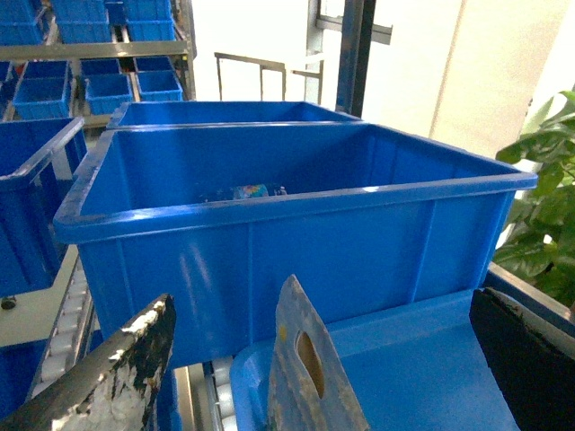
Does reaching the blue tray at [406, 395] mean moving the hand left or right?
Right
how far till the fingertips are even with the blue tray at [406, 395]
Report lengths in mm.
138 millimeters
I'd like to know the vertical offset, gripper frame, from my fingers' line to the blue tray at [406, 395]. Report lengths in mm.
Down 250 millimeters
